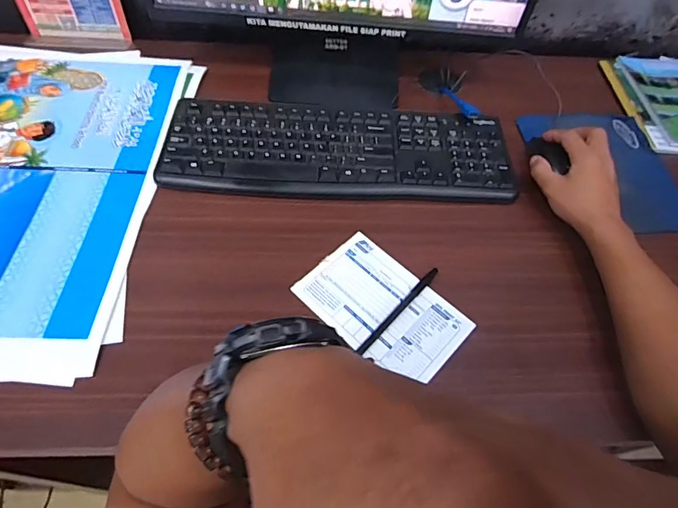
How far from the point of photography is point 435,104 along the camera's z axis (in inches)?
24.83

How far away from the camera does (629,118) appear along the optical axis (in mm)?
616

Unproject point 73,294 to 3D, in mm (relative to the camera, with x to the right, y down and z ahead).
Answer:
(-266, 41, 420)

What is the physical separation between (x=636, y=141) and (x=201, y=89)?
62.9cm

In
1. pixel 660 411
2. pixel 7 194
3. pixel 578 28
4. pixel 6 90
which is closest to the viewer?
pixel 660 411

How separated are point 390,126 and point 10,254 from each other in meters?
0.465

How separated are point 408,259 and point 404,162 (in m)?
0.136

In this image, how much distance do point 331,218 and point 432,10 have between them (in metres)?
0.312

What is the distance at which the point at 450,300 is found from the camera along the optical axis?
0.451m

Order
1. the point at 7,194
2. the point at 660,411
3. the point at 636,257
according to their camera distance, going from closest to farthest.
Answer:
the point at 660,411 → the point at 636,257 → the point at 7,194

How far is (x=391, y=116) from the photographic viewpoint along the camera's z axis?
57.2 centimetres

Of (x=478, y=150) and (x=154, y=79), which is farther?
(x=154, y=79)

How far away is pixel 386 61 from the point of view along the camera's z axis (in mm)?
694

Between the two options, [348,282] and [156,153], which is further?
[156,153]

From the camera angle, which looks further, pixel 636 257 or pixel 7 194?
pixel 7 194

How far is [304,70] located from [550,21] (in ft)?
1.395

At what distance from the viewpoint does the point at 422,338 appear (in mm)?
421

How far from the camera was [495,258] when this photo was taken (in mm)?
487

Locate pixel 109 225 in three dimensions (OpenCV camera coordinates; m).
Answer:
(-0.257, -0.032, 0.471)

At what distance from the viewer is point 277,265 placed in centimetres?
46.7

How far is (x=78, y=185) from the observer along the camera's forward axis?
19.56 inches

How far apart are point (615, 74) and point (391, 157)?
17.58 inches

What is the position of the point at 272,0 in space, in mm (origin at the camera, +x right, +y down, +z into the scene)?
(-86, -328, 542)
